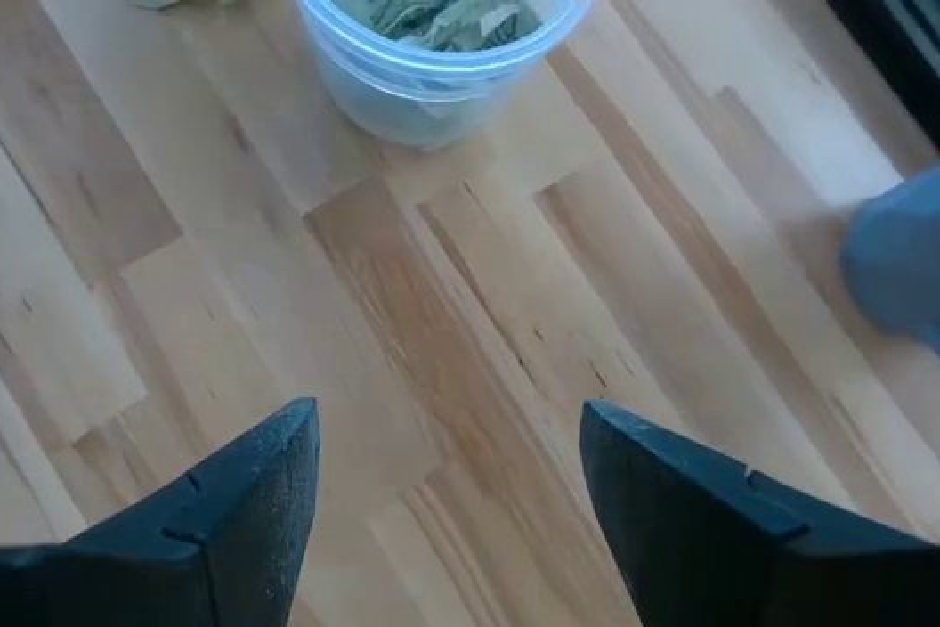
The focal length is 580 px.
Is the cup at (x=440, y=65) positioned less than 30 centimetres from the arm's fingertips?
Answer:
yes
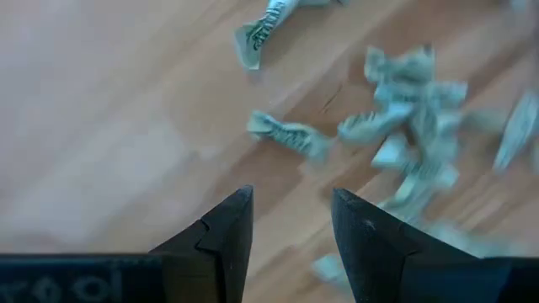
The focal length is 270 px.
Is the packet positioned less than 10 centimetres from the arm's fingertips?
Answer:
yes
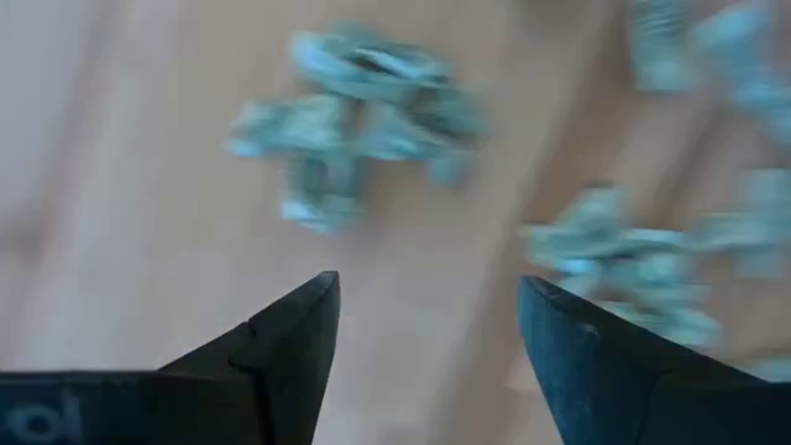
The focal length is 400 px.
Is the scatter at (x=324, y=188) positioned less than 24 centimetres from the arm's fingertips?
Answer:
yes
